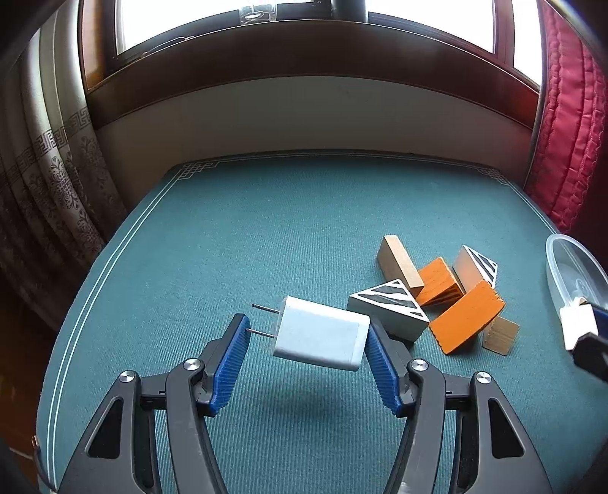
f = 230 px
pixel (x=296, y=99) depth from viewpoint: 354 mm.
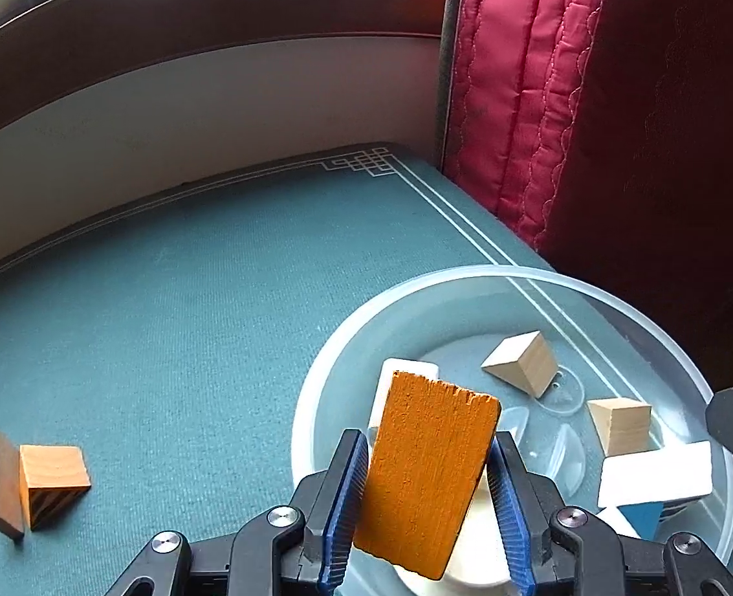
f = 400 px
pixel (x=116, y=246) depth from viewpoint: 331 mm.
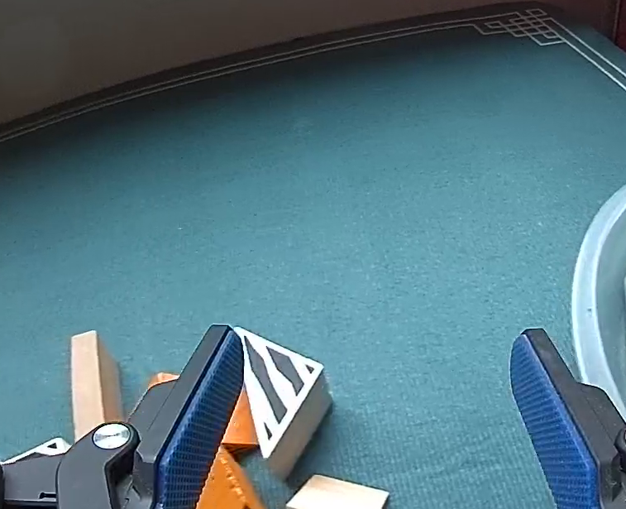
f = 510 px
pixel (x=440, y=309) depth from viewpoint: 230 mm.
